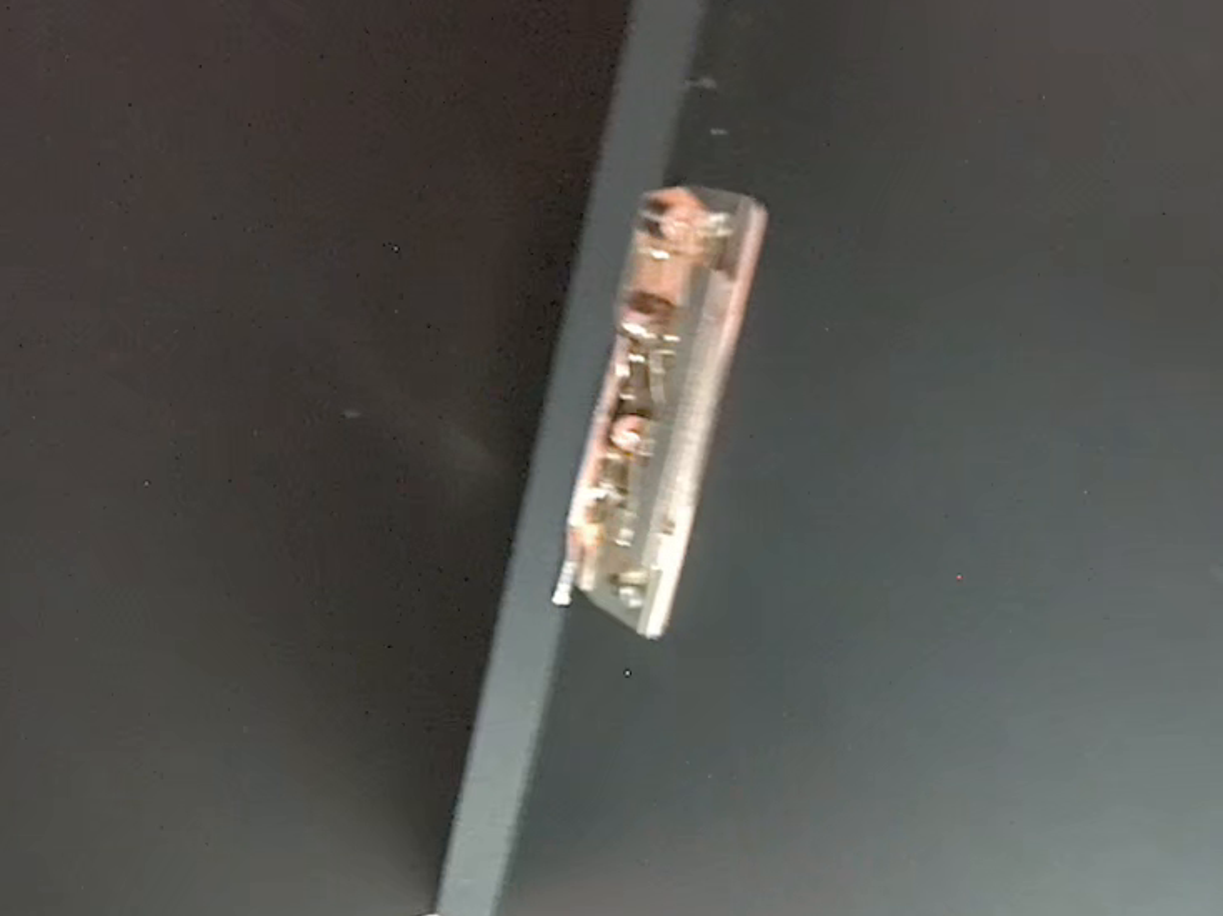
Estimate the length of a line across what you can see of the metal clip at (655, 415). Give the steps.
Actual span ≈ 10.1 cm
Edges: (610, 613), (707, 190)
Span in pixels = √((707 - 610)² + (613 - 190)²) = 434 px
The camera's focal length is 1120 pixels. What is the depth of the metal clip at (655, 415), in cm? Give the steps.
Distance = focal length · actual span / span in pixels = 1120 · 10.1 / 434 = 26.1 cm
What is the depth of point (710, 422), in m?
0.266
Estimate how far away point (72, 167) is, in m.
0.208
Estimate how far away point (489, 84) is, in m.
0.267
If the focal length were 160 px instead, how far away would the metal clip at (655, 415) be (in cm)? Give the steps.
Distance = focal length · actual span / span in pixels = 160 · 10.1 / 434 = 3.7 cm
